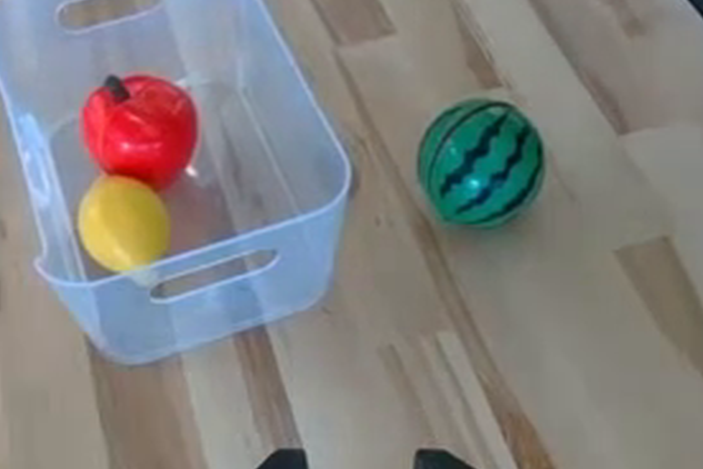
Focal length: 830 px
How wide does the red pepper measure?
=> 2.3 inches.
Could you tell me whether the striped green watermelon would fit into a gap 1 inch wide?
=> No.
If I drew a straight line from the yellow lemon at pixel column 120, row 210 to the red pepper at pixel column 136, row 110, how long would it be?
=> 2.2 inches.
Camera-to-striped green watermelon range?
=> 15.5 inches.
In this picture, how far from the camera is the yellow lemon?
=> 15.3 inches.
